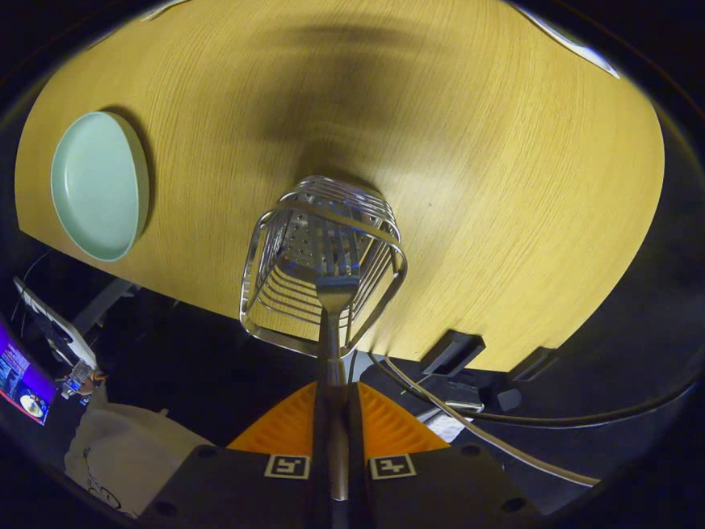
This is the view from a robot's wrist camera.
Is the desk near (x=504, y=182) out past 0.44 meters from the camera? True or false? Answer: false
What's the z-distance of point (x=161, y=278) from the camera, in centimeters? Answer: Roughly 25.9 centimeters.
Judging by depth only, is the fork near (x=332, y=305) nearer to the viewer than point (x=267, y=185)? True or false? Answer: true
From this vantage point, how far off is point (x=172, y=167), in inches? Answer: It's roughly 7.3 inches from the lens.
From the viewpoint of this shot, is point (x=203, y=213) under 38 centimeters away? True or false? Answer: true
